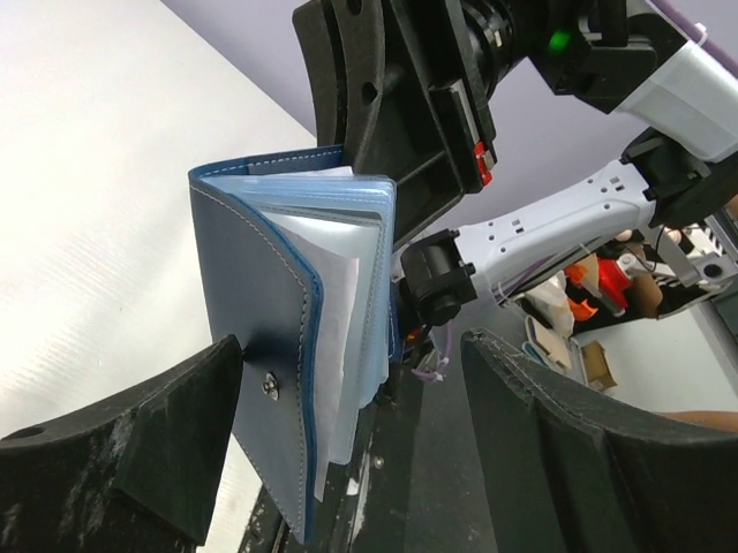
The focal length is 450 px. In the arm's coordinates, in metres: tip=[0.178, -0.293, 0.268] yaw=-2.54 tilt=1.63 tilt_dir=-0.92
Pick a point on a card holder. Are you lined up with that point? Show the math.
Card holder: at (311, 391)
Where the gripper would land, going straight down: (114, 523)
Error right in the image ≈ -0.013 m (measured in the arm's xy plane; from this camera angle, the point appears right of the landing spot)
Error up in the image ≈ -0.025 m (measured in the arm's xy plane; from this camera angle, the point appears above the landing spot)
Image right, in the arm's axes = (cos(yaw), sin(yaw)) = (cos(-2.54), sin(-2.54)) = (-0.824, -0.566)
Image up, in the arm's axes = (-sin(yaw), cos(yaw)) = (0.566, -0.824)
Move = error right · image right + error up · image up = -0.013 · (-0.824, -0.566) + (-0.025) · (0.566, -0.824) = (-0.003, 0.028) m
Goal = tip + move = (0.178, -0.293) + (-0.003, 0.028) = (0.175, -0.265) m
Length of the move = √((-0.003)² + 0.028²) = 0.028 m
Lined up (within 0.02 m)? 0.028 ≥ 0.02, so no
